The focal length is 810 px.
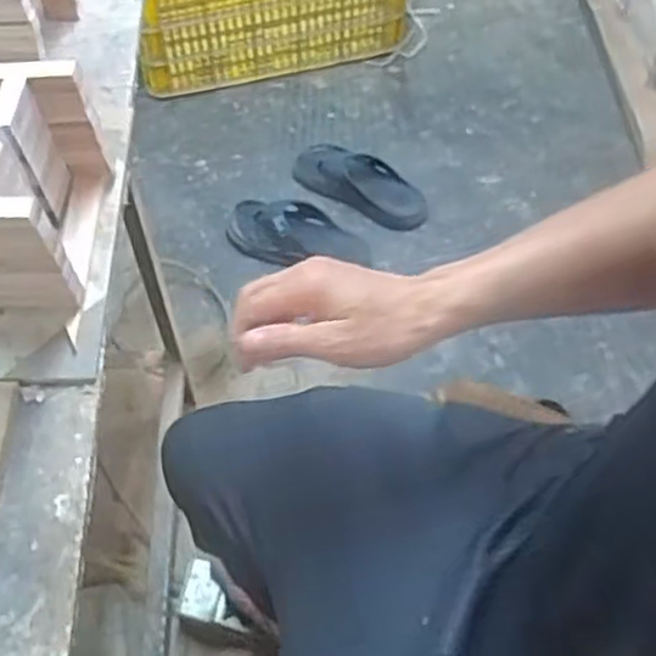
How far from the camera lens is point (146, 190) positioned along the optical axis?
157.9 cm

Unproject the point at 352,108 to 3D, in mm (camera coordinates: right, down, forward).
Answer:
(48, -479, 1722)

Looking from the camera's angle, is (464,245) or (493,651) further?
(464,245)

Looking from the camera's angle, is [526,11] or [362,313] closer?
[362,313]

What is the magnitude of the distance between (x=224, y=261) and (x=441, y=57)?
0.688 metres

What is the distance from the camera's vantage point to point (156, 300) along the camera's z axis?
3.768 ft

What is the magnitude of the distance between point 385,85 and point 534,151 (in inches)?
13.96

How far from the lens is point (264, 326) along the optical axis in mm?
542

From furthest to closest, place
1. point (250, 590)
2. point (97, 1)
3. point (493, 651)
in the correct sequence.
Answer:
point (250, 590) > point (97, 1) > point (493, 651)

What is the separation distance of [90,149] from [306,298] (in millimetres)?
285

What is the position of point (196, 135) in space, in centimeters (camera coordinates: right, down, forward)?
(-28.6, -41.8, 168.3)

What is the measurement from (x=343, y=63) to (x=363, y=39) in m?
0.072

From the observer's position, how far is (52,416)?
620 millimetres

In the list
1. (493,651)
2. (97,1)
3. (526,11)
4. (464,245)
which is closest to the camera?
(493,651)

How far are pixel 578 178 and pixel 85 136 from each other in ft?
3.835

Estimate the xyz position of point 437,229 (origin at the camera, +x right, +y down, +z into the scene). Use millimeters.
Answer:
(199, -192, 1535)

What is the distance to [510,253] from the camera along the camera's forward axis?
1.779ft

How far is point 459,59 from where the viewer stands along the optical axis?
176.6 centimetres

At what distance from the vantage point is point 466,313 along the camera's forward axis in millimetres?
537

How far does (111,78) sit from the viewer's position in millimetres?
810

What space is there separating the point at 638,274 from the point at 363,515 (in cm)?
25.9

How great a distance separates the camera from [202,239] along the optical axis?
156.2cm
